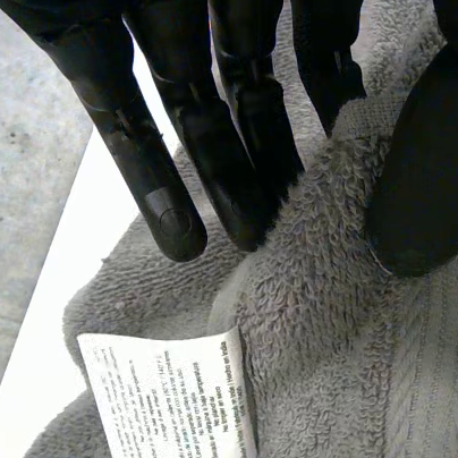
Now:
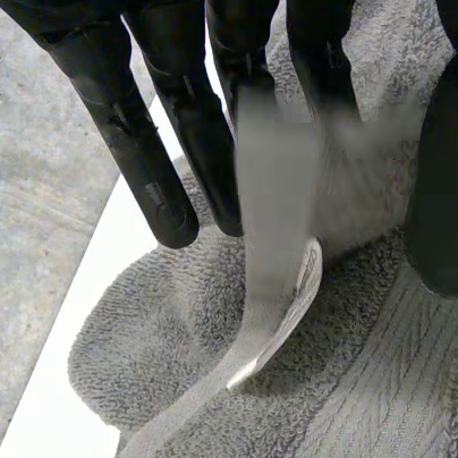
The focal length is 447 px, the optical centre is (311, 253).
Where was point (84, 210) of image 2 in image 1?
[6, 306]
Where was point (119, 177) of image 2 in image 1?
[46, 259]
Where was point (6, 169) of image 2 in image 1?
out of view
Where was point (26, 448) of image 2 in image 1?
out of view
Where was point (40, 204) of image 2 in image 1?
out of view
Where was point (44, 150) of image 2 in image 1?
out of view
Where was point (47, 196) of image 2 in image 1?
out of view
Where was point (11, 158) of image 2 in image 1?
out of view
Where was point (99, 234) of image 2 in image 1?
[25, 333]
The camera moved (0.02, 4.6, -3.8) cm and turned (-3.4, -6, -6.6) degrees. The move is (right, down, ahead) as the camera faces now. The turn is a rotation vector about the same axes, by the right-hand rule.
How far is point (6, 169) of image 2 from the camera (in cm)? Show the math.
Match in image 1: out of view, so can't triangulate
Estimated depth ≈ 49.7 cm
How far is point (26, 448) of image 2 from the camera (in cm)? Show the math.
Match in image 1: out of view, so can't triangulate
Estimated depth ≈ 39.7 cm
